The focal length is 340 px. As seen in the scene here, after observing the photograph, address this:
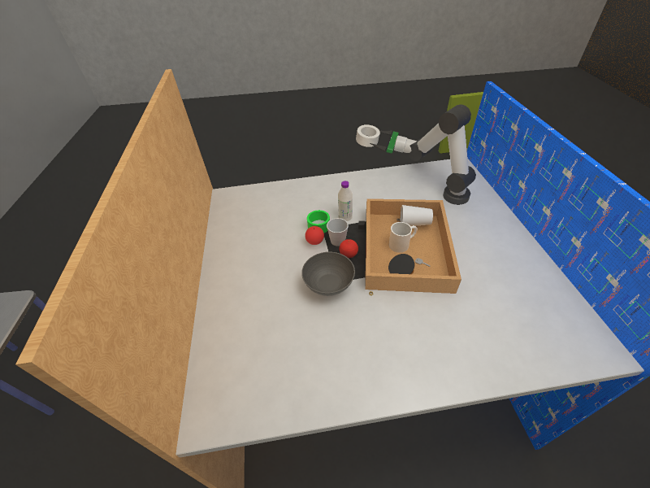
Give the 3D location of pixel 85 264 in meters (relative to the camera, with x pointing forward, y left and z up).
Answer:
(0.594, 0.418, -0.036)

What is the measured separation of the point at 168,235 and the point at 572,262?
1280 millimetres

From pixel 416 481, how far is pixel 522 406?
575 millimetres

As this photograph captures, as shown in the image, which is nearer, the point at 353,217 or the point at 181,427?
the point at 181,427

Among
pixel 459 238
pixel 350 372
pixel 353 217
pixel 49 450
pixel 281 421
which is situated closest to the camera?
pixel 281 421

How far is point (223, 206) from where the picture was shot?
1.508 m

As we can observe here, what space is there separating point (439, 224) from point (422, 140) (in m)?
0.410

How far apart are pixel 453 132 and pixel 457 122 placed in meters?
0.041

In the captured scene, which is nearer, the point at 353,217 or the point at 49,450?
the point at 353,217

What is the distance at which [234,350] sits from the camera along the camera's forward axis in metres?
1.023

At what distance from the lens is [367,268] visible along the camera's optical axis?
44.28 inches

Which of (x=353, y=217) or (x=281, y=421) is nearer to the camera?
(x=281, y=421)

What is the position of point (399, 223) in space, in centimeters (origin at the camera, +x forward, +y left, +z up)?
(125.5, -27.4, 7.6)

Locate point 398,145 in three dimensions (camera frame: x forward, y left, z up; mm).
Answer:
(1595, -345, 459)

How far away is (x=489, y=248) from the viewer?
4.141ft

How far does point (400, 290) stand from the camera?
3.757ft

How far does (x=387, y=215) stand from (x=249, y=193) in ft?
2.084

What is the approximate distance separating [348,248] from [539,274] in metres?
0.657

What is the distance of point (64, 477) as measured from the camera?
4.849 feet

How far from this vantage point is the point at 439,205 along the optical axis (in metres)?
1.341

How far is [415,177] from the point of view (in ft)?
5.227

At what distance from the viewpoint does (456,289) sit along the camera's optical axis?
1.112 m

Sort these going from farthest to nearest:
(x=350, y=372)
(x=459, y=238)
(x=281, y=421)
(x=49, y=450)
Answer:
1. (x=49, y=450)
2. (x=459, y=238)
3. (x=350, y=372)
4. (x=281, y=421)
